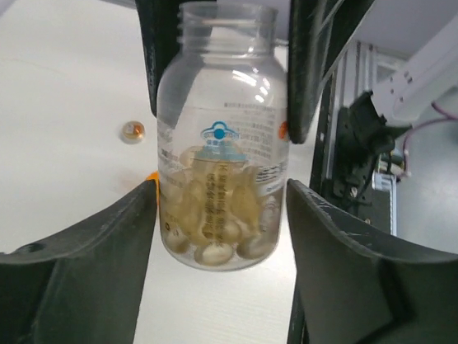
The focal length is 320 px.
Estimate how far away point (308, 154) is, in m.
0.602
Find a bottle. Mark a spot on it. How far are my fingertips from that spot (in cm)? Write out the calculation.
Where the fingertips would meet: pixel (222, 186), depth ≈ 14.9 cm
Bottle: pixel (224, 142), depth ≈ 10.7 cm
Forward = object depth - fingertip depth = 10.7 - 14.9 = -4.2 cm
Right of the fingertips ≈ 0.1 cm
Down from the fingertips ≈ -2.0 cm
Distance = √(forward² + right² + down²) = √((-4.2)² + 0.1² + (-2.0)²) = 4.7 cm
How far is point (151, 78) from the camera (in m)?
0.132
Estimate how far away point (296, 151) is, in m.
0.603
